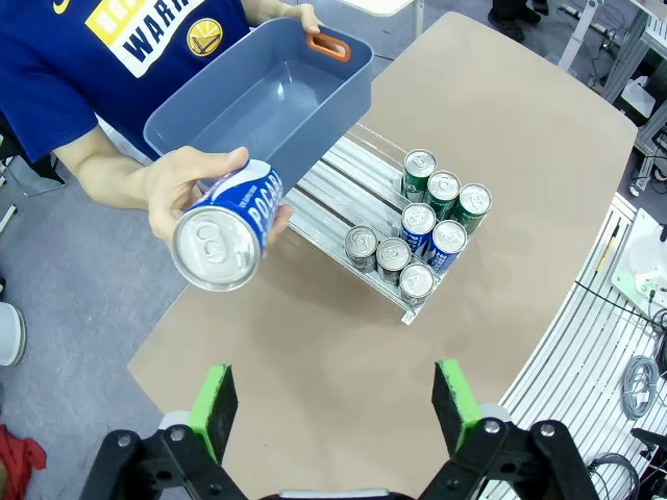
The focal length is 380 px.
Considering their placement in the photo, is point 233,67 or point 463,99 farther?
point 463,99

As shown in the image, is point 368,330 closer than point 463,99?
Yes

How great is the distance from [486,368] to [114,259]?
72.03 inches

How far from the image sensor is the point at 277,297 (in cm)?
68.4

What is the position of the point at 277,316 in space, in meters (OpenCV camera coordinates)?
(-0.105, 0.117, 0.674)

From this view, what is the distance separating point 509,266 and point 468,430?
24.37 inches

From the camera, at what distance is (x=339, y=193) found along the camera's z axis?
0.72m

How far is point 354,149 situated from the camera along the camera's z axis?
0.74 m

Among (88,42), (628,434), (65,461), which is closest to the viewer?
(88,42)

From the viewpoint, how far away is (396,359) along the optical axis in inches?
24.80

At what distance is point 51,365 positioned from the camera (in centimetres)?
160.4

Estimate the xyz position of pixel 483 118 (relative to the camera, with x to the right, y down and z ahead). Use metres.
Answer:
(0.321, -0.291, 0.735)

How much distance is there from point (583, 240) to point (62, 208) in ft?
8.30

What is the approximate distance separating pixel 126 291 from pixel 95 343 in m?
0.34

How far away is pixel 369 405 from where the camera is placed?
2.011 ft

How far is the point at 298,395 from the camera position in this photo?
63.1 centimetres

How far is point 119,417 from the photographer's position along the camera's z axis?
4.925ft
